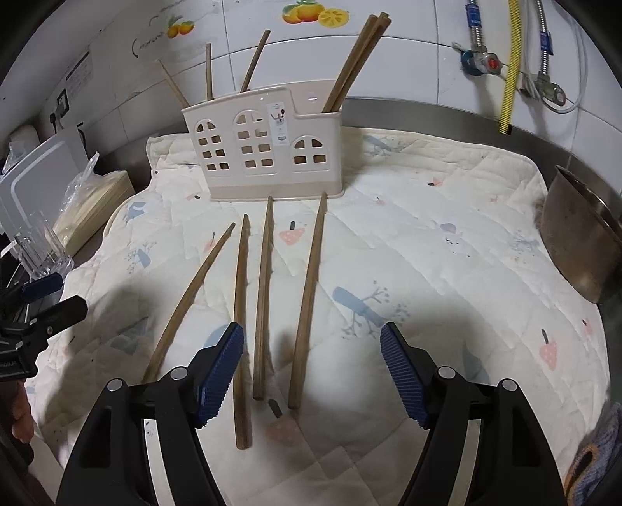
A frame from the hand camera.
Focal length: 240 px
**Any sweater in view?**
nope

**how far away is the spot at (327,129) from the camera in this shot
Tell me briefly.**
That's 22.8 centimetres.

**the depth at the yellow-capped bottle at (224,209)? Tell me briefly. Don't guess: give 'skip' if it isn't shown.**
skip

